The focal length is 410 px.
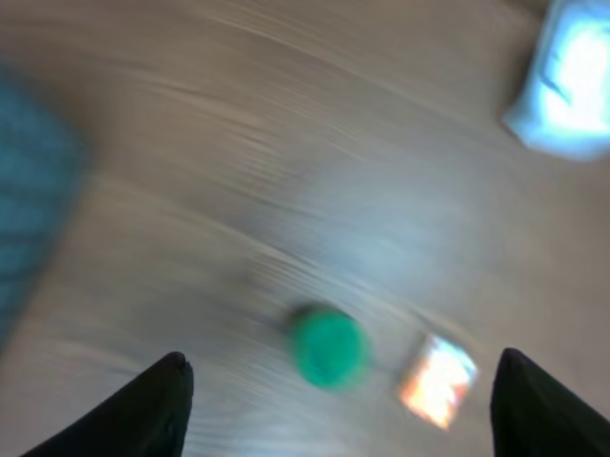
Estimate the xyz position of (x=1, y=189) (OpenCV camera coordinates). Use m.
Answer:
(-0.292, -0.037, 0.412)

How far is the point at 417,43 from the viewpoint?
18.35 inches

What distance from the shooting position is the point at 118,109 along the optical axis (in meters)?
0.444

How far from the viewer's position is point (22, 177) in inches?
16.35

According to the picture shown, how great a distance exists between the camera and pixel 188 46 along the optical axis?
0.453 m

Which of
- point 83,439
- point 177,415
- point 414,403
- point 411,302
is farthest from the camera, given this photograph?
point 411,302

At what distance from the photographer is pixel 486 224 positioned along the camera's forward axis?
45.4cm

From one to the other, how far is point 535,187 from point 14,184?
0.549 meters

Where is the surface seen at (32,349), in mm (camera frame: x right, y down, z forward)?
(-270, 120, 421)

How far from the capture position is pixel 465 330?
0.444m

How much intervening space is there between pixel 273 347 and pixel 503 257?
0.273m

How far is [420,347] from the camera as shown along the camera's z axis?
440mm

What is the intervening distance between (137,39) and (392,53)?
27.8cm

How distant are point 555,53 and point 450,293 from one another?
0.880 ft

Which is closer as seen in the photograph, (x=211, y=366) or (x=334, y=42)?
(x=211, y=366)

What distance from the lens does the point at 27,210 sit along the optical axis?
1.364ft

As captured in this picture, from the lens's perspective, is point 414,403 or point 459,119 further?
point 459,119

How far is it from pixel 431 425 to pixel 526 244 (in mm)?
228

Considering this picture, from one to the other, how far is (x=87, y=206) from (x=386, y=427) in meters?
0.389

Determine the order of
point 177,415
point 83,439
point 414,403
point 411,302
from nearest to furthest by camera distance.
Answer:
point 83,439, point 177,415, point 414,403, point 411,302

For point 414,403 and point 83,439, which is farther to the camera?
point 414,403

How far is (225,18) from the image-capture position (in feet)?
1.500

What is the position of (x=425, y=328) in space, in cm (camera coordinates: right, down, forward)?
(13.1, 10.8, 44.2)
